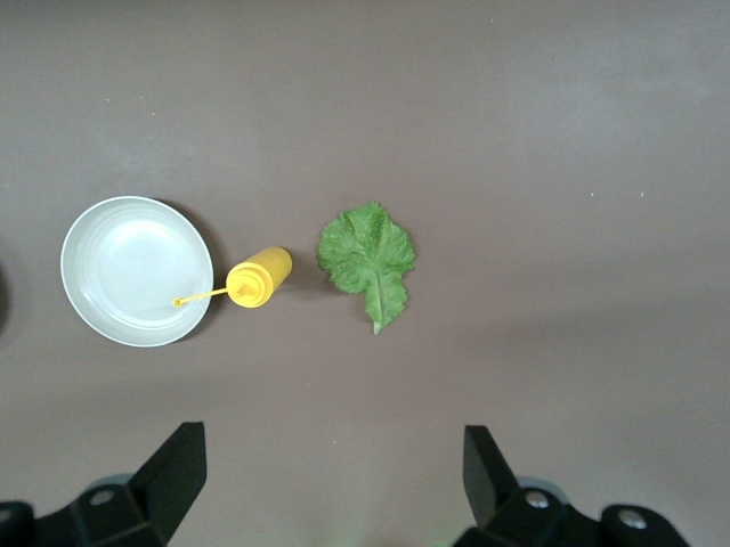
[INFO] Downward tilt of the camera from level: 79°
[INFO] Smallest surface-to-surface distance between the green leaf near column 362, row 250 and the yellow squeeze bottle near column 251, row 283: 3 centimeters
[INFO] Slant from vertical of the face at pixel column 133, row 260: 89°
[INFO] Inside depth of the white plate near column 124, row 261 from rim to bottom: 2 centimeters
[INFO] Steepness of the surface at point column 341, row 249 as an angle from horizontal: 11°
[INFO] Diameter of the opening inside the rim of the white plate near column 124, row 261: 19 centimeters
